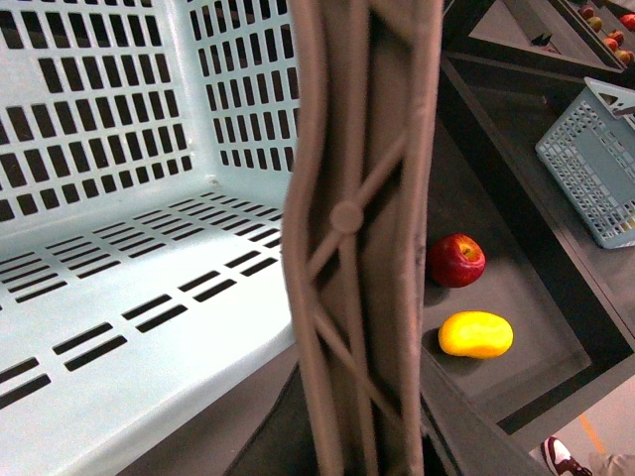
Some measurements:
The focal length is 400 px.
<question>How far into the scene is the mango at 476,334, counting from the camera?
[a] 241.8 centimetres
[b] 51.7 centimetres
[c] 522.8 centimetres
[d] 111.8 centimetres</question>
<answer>[b]</answer>
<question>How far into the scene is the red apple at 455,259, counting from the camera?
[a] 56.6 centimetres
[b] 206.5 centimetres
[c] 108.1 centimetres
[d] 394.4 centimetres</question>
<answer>[a]</answer>
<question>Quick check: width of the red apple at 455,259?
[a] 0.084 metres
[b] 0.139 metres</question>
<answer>[a]</answer>
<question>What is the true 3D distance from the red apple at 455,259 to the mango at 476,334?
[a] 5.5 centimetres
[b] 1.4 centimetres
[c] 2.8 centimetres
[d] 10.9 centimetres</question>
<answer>[d]</answer>
